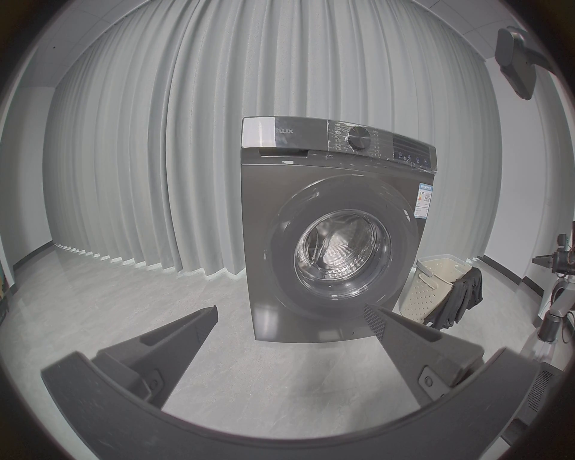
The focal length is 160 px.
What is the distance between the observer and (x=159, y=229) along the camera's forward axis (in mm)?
929

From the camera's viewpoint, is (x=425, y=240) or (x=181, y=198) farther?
(x=425, y=240)

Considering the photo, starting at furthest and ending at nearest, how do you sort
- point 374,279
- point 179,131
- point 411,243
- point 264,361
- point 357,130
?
point 179,131 > point 264,361 > point 374,279 > point 411,243 > point 357,130

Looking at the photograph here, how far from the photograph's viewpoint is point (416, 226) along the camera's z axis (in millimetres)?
373

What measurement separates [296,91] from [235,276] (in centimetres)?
125.5

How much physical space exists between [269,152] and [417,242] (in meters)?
0.496

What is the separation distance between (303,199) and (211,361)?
722 millimetres

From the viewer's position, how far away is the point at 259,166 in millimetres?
371

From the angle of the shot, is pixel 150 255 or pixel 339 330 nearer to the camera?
pixel 339 330

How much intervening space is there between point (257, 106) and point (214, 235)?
0.855 meters

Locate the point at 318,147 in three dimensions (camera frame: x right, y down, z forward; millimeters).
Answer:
(74, -197, 345)

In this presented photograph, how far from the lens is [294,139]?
34.1 centimetres

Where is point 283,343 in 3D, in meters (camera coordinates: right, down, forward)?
(-0.017, 0.514, 0.609)

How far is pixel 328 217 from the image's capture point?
40.8cm

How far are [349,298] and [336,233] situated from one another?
0.226 m

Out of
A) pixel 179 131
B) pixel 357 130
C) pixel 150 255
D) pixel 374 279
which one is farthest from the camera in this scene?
pixel 150 255

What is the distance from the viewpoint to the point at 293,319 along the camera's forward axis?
53.9 cm

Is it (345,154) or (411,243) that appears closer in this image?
(345,154)

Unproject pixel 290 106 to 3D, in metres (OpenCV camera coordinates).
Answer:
(0.018, -0.683, 0.727)

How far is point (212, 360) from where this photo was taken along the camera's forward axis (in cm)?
49.0

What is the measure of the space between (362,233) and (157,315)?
3.543 ft

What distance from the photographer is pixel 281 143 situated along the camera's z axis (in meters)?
0.343

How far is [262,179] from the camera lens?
38.2 cm
